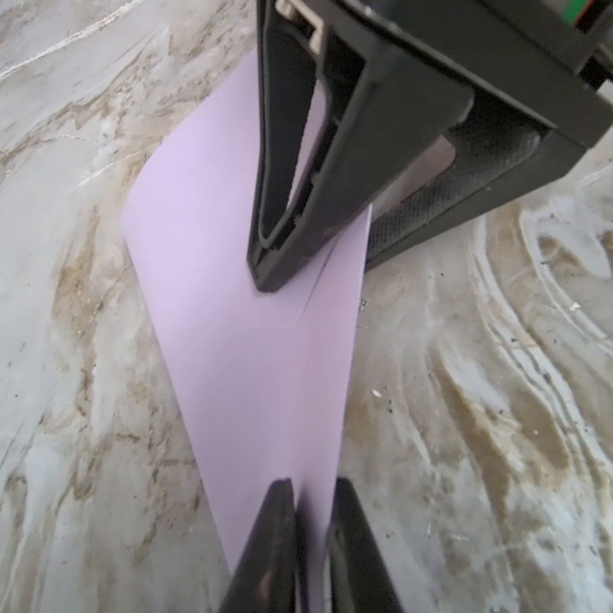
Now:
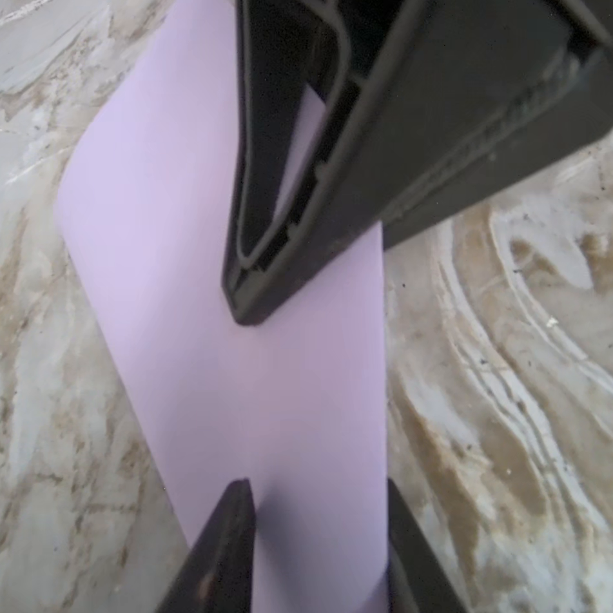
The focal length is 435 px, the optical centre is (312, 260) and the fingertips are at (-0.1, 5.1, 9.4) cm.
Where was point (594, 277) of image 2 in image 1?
out of view
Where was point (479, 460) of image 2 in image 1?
[510, 423]
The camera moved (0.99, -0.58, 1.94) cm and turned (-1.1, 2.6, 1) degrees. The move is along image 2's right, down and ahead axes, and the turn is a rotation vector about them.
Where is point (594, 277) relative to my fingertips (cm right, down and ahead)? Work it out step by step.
In image 1: out of view, so can't triangulate
Estimated depth: about 11.1 cm
Right of the camera = (x - centre x) * depth / focal length = (594 - 312) * 11.1 / 435 = 7.2 cm
Down from the camera = (y - centre y) * depth / focal length = (277 - 260) * 11.1 / 435 = 0.4 cm
From the fingertips = (right, down, depth) - fingertips = (7.2, 0.4, 11.1) - (-0.1, 5.1, 9.4) = (7.3, -4.7, 1.7) cm
Would the fingertips close on that exact spot? no
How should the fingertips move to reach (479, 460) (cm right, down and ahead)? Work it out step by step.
In image 1: (510, 423)
Lens distortion: small
With the camera's turn undone = (510, 423) rotated by (1.1, -2.6, -1) degrees = (488, 407)
Parallax in y = 407 - 460 = -53 px
Pixels from centre = 407 - 260 = 147 px
Depth = (focal length * move down - pixels from centre * move ahead) / parallax = (435 * (-0.58) - 147 * 1.94) / (-53) = (-252.3 - 285.18) / (-53) = -537.48 / (-53) = 10.1 cm
Right of the camera: about 3.9 cm
Down from the camera: about 4.3 cm
From the fingertips = (right, down, depth) - fingertips = (3.9, 4.3, 10.1) - (-0.1, 5.1, 9.4) = (4.0, -0.8, 0.7) cm
Would the fingertips close on that exact spot? maybe
